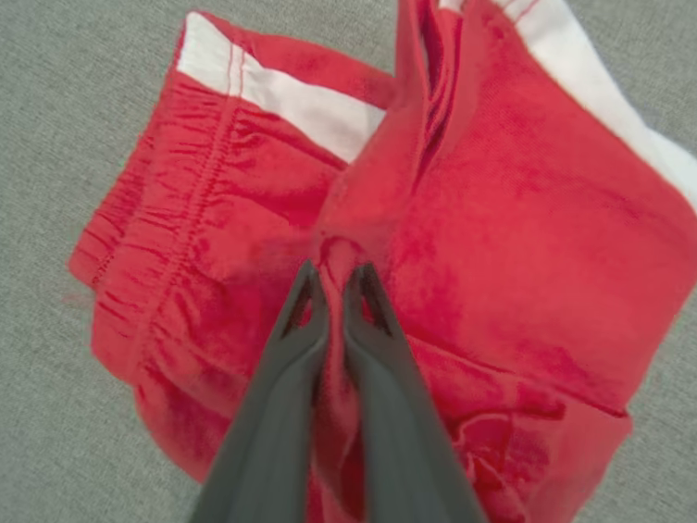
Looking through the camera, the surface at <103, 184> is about 170 mm away.
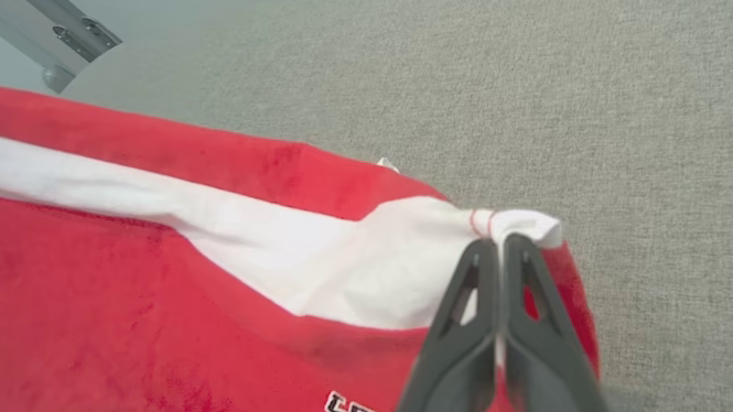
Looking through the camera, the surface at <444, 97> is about 312 mm away.
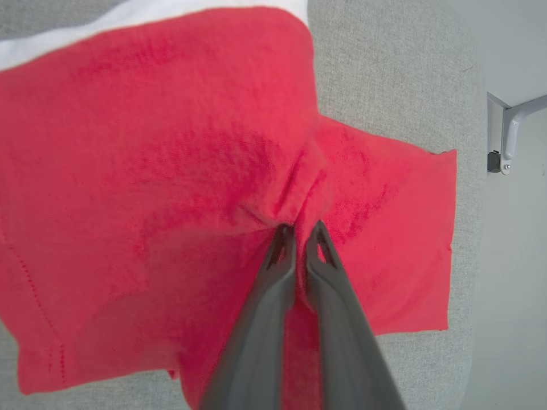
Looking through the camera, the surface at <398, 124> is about 243 mm away.
